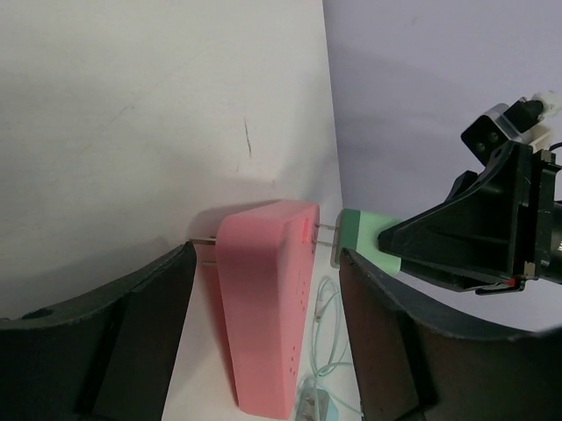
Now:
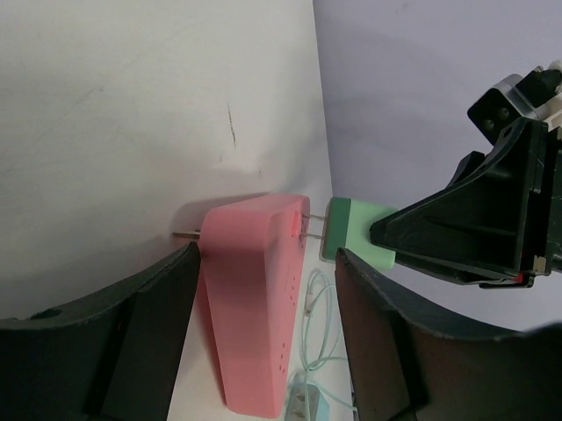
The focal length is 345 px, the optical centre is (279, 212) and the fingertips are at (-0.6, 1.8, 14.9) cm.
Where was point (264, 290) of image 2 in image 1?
[276, 293]
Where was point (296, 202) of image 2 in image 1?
[307, 209]
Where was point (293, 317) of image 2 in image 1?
[303, 322]
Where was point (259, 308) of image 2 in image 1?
[270, 309]
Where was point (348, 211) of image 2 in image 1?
[358, 222]
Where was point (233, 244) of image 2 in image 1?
[249, 249]
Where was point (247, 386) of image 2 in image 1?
[258, 387]
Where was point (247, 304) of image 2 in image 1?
[261, 306]
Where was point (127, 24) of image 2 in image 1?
[157, 46]
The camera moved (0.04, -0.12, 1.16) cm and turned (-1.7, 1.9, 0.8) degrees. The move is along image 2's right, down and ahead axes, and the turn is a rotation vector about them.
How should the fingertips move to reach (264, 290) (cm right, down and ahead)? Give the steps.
In image 1: (276, 293)
Lens distortion: small
With the camera's turn undone = (276, 293) rotated by (1.7, -1.9, -0.8) degrees = (266, 282)
Shift in y = 282 - 290 = -8 px, too small to triangulate
Depth by eye ≈ 15.6 cm
Right of the camera = (x - centre x) · depth / focal length = (264 - 279) · 15.6 / 345 = -0.7 cm
Down from the camera = (y - centre y) · depth / focal length = (290 - 212) · 15.6 / 345 = 3.5 cm
From the fingertips = (right, down, depth) - fingertips = (-0.7, 3.5, 15.6) - (-0.6, 1.8, 14.9) = (-0.1, 1.7, 0.7) cm
If I closed now, would that point be between the fingertips? maybe
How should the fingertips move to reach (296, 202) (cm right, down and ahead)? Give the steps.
In image 1: (307, 209)
Lens distortion: small
With the camera's turn undone = (307, 209) rotated by (1.7, -1.9, -0.8) degrees = (295, 198)
Shift in y = 198 - 202 = -4 px, too small to triangulate
Depth by eye ≈ 21.9 cm
Right of the camera = (x - centre x) · depth / focal length = (296 - 279) · 21.9 / 345 = 1.1 cm
Down from the camera = (y - centre y) · depth / focal length = (202 - 212) · 21.9 / 345 = -0.6 cm
From the fingertips = (right, down, depth) - fingertips = (1.1, -0.6, 21.9) - (-0.6, 1.8, 14.9) = (1.7, -2.4, 7.0) cm
If I closed now, would that point be between the fingertips? no
